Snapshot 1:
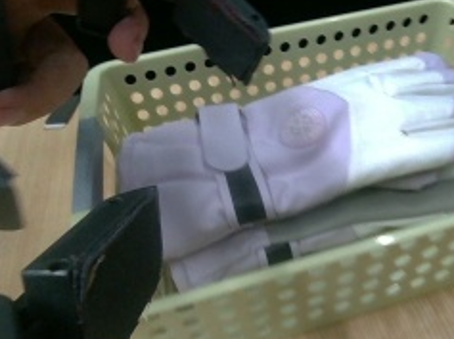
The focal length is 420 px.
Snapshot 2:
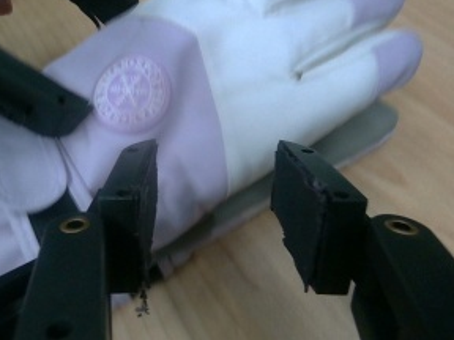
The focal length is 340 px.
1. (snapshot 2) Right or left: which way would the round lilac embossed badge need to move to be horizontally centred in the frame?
right
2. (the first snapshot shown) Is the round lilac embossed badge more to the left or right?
right
